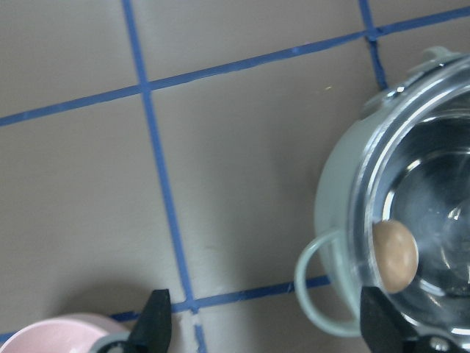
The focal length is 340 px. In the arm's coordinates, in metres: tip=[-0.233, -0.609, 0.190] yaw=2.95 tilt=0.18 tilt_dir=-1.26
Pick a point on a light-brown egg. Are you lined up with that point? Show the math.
Light-brown egg: at (395, 248)
Where the gripper would land: (265, 242)
Error right in the image ≈ 0.104 m
Error up in the image ≈ 0.007 m
Image right, in the arm's axes = (cos(yaw), sin(yaw)) = (cos(2.95), sin(2.95)) = (-0.982, 0.190)
Image up, in the arm's axes = (-sin(yaw), cos(yaw)) = (-0.190, -0.982)
Move = error right × image right + error up × image up = 0.104 × (-0.982, 0.190) + 0.007 × (-0.190, -0.982) = (-0.103, 0.013) m
New position = tip + move = (-0.233, -0.609) + (-0.103, 0.013) = (-0.336, -0.596) m
Length of the move = √((-0.103)² + 0.013²) = 0.104 m
Lined up (within 0.02 m)? 0.104 ≥ 0.02, so no
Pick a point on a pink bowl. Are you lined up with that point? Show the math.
Pink bowl: at (70, 334)
Where the gripper would land: (265, 242)
Error right in the image ≈ -0.201 m
Error up in the image ≈ -0.093 m
Image right, in the arm's axes = (cos(yaw), sin(yaw)) = (cos(2.95), sin(2.95)) = (-0.982, 0.190)
Image up, in the arm's axes = (-sin(yaw), cos(yaw)) = (-0.190, -0.982)
Move = error right × image right + error up × image up = -0.201 × (-0.982, 0.190) + (-0.093) × (-0.190, -0.982) = (0.215, 0.053) m
New position = tip + move = (-0.233, -0.609) + (0.215, 0.053) = (-0.018, -0.556) m
Length of the move = √(0.215² + 0.053²) = 0.221 m
Lined up (within 0.02 m)? 0.221 ≥ 0.02, so no
